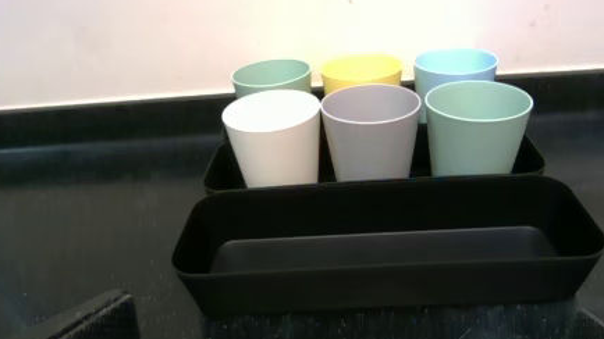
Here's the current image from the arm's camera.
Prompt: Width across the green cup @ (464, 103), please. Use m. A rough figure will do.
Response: Looks like 0.07 m.

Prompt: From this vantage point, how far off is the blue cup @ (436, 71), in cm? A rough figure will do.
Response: Close to 38 cm.

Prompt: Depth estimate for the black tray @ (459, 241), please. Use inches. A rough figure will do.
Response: It's about 13 in away.

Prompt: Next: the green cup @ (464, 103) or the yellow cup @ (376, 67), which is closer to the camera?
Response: The green cup.

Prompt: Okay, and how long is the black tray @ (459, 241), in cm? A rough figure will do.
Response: 26 cm, roughly.

